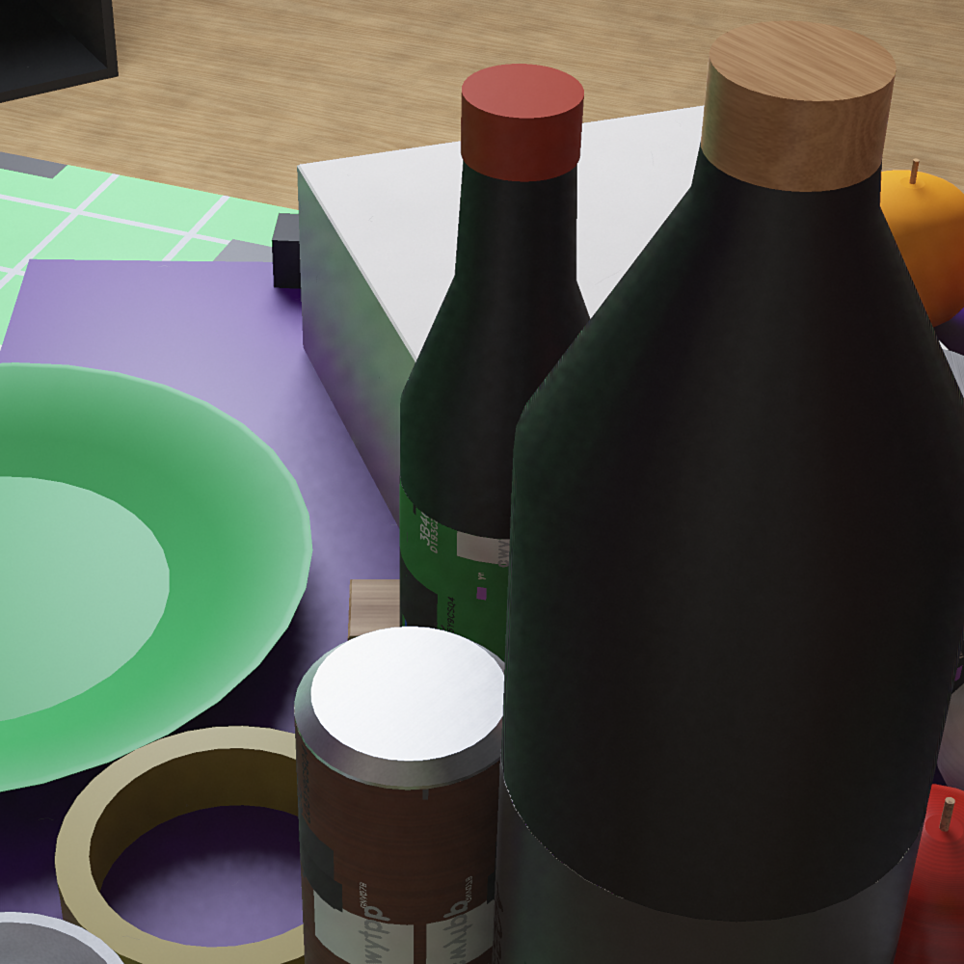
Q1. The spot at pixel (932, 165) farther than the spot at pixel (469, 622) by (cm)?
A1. 169.3

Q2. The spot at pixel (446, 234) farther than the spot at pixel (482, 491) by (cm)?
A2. 20.0

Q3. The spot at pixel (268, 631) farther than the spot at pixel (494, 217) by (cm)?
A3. 15.0

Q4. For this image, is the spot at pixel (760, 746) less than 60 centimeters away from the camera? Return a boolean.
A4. True

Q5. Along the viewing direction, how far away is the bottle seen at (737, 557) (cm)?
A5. 34.0

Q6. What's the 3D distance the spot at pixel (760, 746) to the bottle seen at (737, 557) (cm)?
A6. 4.0

